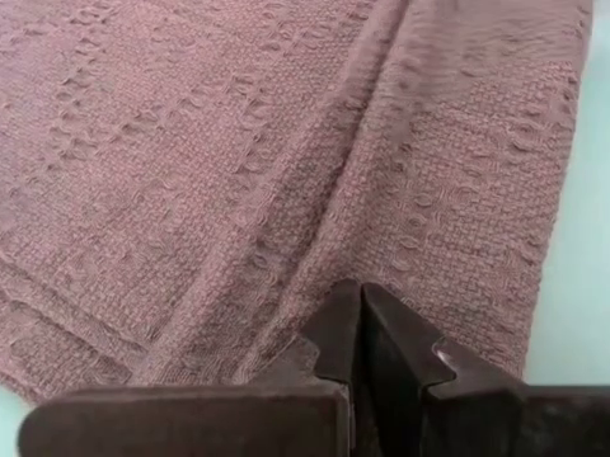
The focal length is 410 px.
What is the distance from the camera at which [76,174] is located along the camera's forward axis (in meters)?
0.154

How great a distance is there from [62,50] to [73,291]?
11.2cm

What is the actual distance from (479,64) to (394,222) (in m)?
0.069

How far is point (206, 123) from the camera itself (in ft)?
0.512

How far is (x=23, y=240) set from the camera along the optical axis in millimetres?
143

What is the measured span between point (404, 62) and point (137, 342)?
0.126 meters

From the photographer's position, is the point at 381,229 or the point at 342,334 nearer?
the point at 342,334

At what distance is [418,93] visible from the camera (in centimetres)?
14.0

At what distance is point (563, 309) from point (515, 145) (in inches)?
2.08

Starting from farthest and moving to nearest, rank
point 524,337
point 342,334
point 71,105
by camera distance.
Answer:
point 71,105, point 524,337, point 342,334

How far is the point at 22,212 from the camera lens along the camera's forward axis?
0.149 metres

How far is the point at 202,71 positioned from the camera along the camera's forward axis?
167 millimetres

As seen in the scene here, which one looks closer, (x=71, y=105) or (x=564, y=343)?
(x=564, y=343)

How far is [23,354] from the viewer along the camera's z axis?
5.05 inches

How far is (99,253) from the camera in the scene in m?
0.139

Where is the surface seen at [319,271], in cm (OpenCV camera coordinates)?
(0.4, 1.2, 11.8)

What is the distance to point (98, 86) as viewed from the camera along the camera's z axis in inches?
6.70

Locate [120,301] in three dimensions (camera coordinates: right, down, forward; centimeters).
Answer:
(-5.8, 2.3, 13.0)

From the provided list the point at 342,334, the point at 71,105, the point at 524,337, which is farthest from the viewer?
the point at 71,105

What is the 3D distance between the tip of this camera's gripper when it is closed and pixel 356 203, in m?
0.031

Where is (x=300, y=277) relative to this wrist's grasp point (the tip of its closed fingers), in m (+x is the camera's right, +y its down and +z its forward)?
(-0.016, -0.006, 0.011)

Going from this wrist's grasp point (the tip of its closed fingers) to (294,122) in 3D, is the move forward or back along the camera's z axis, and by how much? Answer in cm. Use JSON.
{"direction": "forward", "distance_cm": 4.1}

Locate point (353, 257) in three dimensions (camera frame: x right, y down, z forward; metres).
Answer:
(0.015, 0.008, 0.121)

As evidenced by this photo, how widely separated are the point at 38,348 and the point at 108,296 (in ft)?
0.084

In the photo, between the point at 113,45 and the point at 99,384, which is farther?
the point at 113,45

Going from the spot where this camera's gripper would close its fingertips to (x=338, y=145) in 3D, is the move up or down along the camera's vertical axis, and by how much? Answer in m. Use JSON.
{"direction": "up", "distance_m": 0.048}

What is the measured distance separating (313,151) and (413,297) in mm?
57
